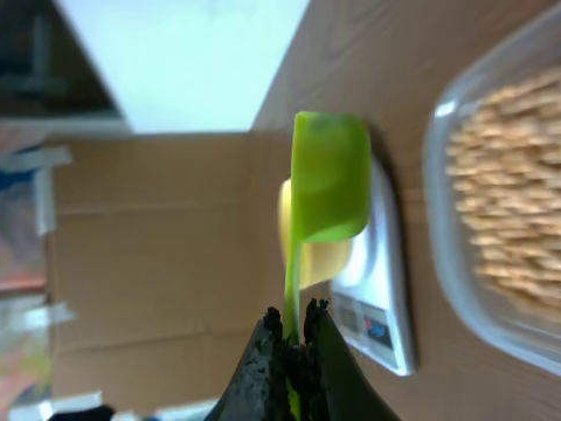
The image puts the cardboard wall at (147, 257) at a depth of 111.5cm.
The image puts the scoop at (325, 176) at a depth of 11.2cm.
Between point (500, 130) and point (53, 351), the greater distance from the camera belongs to point (53, 351).
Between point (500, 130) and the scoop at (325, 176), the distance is 8.9cm.
